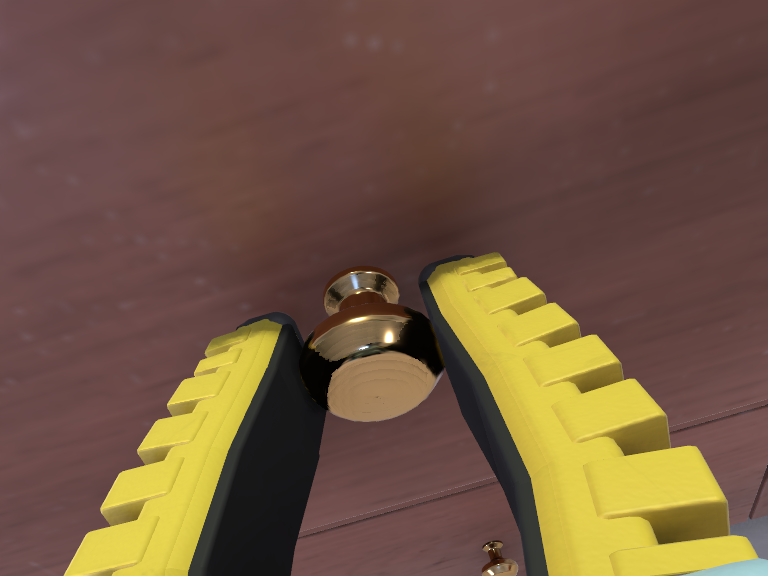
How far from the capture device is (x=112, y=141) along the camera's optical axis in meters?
0.115

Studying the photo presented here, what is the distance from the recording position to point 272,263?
14.2cm

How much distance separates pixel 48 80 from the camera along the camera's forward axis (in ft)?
0.347

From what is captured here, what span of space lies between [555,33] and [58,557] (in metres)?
0.242

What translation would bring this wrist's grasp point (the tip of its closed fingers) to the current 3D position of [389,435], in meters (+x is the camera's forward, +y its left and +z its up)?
(0.060, -0.005, -0.036)

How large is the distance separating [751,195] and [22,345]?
190 mm

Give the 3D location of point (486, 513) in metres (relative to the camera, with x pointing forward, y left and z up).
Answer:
(0.512, -0.090, -0.197)

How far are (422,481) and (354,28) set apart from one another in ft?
0.556

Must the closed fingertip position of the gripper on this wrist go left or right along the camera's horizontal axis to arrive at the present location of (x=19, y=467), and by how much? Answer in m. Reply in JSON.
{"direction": "left", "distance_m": 0.109}

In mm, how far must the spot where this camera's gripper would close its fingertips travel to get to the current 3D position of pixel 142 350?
63

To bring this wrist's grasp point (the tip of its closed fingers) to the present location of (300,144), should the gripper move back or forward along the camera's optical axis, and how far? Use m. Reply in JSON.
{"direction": "back", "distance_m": 0.018}

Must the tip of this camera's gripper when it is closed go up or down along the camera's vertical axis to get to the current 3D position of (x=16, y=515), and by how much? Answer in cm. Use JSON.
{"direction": "down", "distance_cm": 6.2}

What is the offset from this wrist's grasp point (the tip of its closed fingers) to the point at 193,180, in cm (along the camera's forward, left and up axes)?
(-1.6, 3.7, 3.7)

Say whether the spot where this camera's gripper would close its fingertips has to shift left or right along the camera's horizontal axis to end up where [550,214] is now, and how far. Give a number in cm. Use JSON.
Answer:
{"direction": "right", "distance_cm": 4.4}

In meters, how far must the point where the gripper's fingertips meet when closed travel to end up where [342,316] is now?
0.017

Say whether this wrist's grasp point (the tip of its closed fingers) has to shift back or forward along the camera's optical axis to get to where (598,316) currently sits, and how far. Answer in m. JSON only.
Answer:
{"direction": "forward", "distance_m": 0.034}

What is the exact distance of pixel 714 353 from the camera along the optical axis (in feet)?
0.643

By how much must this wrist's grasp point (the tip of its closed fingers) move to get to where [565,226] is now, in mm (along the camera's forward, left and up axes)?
(9, -49, 30)

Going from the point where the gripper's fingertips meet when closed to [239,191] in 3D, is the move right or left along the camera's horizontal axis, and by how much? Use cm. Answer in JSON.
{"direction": "left", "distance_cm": 2.8}

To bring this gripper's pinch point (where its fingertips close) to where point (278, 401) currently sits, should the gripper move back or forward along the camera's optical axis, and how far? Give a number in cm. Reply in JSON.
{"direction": "back", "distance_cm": 2.3}
